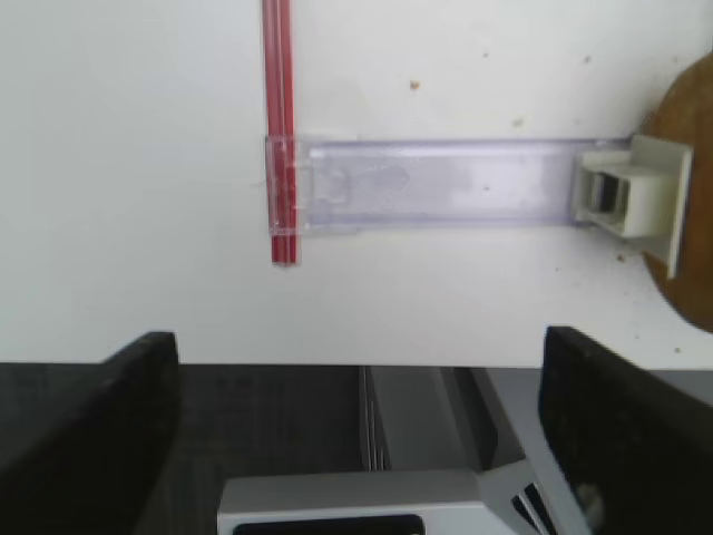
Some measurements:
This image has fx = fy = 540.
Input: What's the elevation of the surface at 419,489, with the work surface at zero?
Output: 0.6 inches.
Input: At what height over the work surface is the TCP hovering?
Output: 4.4 inches.
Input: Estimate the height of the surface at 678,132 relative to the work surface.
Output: 1.4 inches.
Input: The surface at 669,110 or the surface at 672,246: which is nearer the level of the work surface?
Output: The surface at 669,110.
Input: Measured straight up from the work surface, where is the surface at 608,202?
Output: 1.1 inches.
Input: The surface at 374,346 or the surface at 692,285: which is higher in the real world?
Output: The surface at 692,285.
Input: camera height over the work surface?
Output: 8.6 inches.
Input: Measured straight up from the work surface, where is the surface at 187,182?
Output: 0.0 inches.
